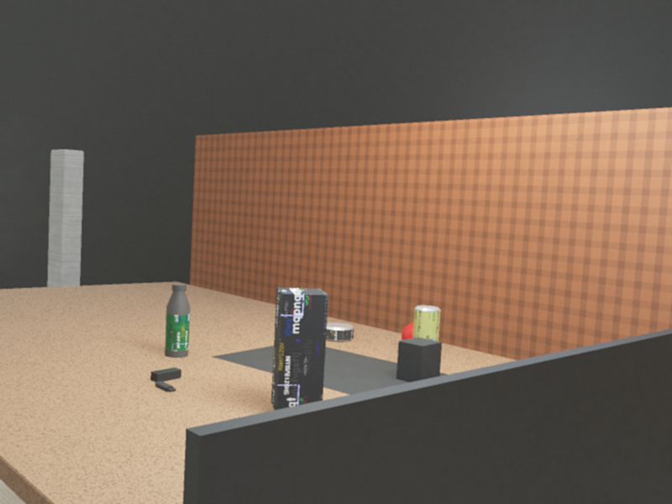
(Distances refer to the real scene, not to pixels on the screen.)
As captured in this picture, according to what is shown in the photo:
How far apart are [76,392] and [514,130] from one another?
1141 millimetres

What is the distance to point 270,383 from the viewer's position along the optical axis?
4.259 feet

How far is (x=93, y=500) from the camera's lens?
770mm

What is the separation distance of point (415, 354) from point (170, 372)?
0.46 metres

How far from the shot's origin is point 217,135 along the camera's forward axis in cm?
262.8

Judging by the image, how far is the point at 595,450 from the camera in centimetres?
97.4

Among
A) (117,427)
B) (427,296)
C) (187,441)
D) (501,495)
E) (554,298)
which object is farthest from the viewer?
(427,296)

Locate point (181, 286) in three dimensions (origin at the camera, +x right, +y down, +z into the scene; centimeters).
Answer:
(-32.2, 7.2, 146.0)

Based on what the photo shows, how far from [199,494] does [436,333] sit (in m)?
0.96

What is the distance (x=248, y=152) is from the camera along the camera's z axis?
2.49 metres

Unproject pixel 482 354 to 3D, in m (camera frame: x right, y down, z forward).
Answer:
(0.349, 0.243, 1.671)

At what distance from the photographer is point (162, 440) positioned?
96.7cm

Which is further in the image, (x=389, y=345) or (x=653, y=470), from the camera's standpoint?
(x=389, y=345)

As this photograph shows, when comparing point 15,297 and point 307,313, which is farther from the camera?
point 15,297

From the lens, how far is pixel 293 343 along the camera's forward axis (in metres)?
1.10

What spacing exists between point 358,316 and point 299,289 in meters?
0.95

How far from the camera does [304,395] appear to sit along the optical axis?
1.11 meters
